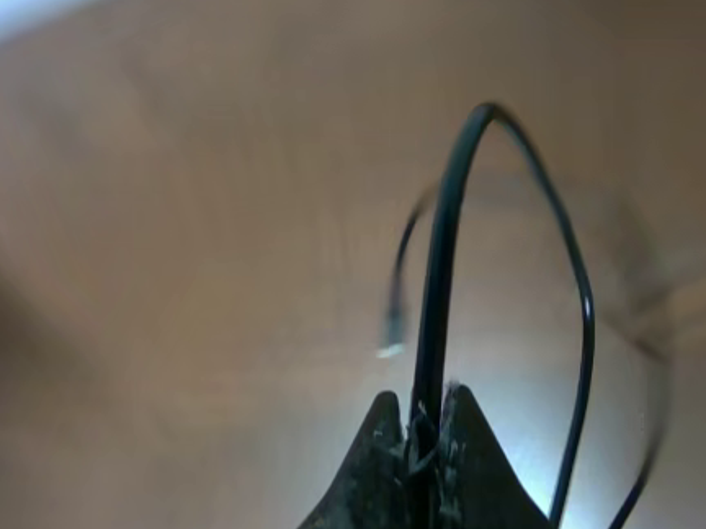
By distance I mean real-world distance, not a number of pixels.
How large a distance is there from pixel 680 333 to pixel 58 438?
45.4cm

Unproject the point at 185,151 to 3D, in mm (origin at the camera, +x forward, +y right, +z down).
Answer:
(388, -117, -81)

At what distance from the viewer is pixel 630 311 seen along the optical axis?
29.7cm

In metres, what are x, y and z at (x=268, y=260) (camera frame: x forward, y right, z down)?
(0.372, -0.056, -0.003)

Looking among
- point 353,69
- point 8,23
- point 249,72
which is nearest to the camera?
point 353,69

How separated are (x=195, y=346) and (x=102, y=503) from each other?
0.15 meters

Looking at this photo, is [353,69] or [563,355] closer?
[563,355]

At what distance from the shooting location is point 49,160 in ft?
1.40

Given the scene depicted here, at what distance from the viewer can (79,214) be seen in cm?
42.1

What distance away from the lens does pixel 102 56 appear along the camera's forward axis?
0.41 meters

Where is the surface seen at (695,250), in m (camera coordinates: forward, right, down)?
(0.284, 0.196, -0.008)

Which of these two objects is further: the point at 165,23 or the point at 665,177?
the point at 165,23

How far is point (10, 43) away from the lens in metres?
0.43

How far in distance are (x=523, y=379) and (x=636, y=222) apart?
4.57 inches

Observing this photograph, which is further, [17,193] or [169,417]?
[17,193]

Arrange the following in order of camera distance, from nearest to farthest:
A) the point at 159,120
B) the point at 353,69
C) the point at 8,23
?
the point at 353,69 → the point at 159,120 → the point at 8,23

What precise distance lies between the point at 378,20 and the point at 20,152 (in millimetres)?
298

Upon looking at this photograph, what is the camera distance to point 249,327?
0.38m

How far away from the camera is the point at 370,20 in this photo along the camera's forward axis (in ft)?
1.11

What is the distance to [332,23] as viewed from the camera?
347 mm

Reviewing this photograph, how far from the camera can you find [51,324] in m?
0.43

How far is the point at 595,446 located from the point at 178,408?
28.8 centimetres

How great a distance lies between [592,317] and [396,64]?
19.9 cm
